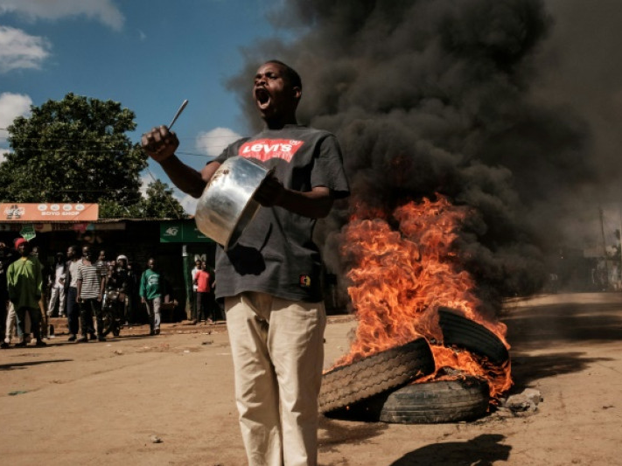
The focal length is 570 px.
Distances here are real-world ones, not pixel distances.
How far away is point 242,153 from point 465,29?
21.3 ft

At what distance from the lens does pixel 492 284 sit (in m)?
6.84

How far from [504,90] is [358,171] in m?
2.79

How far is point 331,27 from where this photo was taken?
924cm

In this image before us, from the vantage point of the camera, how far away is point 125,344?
11167 millimetres

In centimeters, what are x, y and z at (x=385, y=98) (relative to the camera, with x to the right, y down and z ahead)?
(100, -181, 764)

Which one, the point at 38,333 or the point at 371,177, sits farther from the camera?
the point at 38,333

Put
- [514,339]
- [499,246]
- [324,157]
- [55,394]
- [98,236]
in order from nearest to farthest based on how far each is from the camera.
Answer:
1. [324,157]
2. [55,394]
3. [499,246]
4. [514,339]
5. [98,236]

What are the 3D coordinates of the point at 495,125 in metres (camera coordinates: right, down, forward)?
(2.58, -1.50, 7.88)

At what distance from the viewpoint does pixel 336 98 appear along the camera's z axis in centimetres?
827

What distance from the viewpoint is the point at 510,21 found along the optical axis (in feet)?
27.0

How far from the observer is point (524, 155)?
840cm

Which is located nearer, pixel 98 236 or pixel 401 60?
pixel 401 60

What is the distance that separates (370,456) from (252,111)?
6.58 m

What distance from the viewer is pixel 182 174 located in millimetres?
2425

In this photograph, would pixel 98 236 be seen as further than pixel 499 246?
Yes

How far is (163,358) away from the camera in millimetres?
8811

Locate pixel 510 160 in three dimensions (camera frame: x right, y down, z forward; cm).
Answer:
(292, -106, 826)

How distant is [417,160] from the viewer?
673 centimetres

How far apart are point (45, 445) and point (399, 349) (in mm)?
2604

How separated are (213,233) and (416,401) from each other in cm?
268

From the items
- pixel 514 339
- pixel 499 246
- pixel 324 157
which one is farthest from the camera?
pixel 514 339

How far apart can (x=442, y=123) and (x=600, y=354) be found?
3731 millimetres
